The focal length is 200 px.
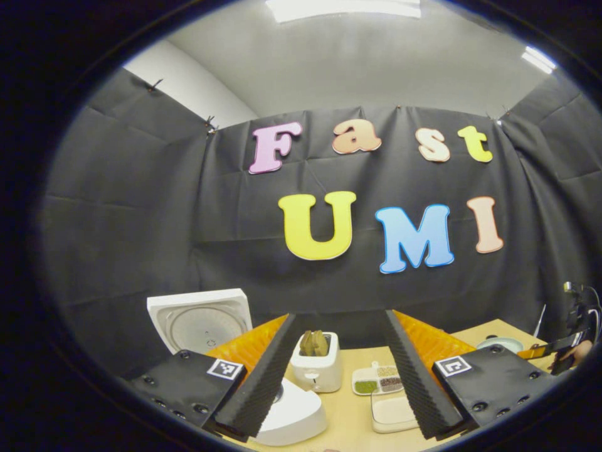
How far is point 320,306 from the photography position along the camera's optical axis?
0.85 metres

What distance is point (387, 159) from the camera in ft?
2.79

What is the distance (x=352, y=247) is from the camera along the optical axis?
84.5 cm

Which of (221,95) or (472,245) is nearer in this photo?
(472,245)

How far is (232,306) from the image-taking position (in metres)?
0.45

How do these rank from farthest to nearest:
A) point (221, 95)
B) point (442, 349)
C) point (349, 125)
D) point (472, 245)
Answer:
point (221, 95) → point (349, 125) → point (472, 245) → point (442, 349)

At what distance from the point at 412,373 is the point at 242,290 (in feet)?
3.20

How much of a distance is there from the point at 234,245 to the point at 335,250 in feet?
1.64

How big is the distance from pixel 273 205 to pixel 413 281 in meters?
0.76

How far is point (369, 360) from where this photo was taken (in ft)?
1.99

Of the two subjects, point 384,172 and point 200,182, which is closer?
point 384,172

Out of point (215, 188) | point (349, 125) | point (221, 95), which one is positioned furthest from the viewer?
point (221, 95)

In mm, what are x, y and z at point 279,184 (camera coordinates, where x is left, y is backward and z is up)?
(109, -971, 229)

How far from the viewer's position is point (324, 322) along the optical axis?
836 mm

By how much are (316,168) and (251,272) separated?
2.129 feet

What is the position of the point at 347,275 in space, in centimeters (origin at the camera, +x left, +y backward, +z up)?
(-19.7, -83.5, -24.6)

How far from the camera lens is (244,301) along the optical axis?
1.524ft

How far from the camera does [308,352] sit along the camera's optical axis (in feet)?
1.72

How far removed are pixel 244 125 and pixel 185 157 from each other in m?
0.43

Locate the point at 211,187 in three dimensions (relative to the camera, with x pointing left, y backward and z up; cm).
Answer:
(52.3, -105.7, 24.7)

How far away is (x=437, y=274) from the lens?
0.72 meters

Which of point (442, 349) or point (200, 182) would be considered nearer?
point (442, 349)

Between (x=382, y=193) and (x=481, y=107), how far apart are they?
8.441 feet
